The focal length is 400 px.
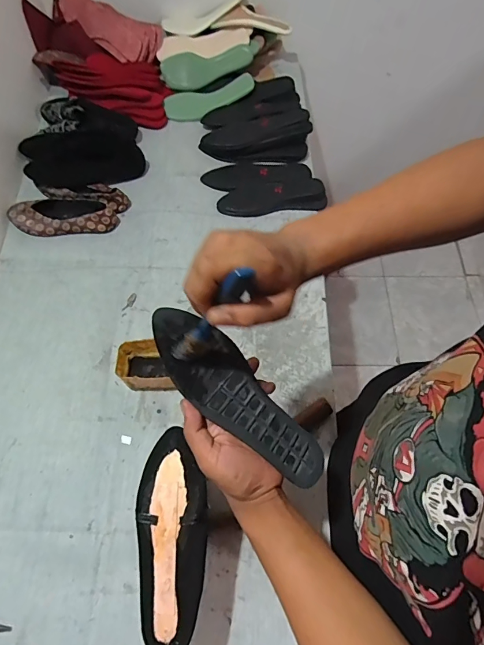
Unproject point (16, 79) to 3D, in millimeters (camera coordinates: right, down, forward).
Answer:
(-583, -629, 1038)

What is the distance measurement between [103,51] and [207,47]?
27.7cm

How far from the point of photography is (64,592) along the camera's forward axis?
0.60m

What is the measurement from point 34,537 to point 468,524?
632 millimetres

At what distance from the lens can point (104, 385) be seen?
0.74 m

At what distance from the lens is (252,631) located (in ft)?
1.89

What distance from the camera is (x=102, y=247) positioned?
874mm

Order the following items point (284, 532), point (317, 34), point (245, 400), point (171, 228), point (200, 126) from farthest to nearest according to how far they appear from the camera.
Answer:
point (317, 34), point (200, 126), point (171, 228), point (245, 400), point (284, 532)

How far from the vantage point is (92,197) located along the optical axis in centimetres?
88.8

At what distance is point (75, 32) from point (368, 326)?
1378 mm

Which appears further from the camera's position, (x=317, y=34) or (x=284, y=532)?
(x=317, y=34)

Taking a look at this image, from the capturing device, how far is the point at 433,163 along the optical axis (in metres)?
0.37

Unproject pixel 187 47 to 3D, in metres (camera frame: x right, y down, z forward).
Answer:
(-0.148, -0.746, 1.086)

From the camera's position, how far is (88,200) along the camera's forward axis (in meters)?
0.88

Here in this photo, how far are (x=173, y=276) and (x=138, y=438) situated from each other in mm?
336

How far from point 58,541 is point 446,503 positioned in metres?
0.59

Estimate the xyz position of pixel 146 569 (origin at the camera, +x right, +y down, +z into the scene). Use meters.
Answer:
(-0.113, 0.293, 0.476)

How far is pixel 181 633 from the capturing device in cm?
45.8

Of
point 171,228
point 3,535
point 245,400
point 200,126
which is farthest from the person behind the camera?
point 200,126

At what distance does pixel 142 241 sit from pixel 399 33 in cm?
111.9

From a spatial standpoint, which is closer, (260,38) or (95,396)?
(95,396)

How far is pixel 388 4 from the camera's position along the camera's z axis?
1160 mm
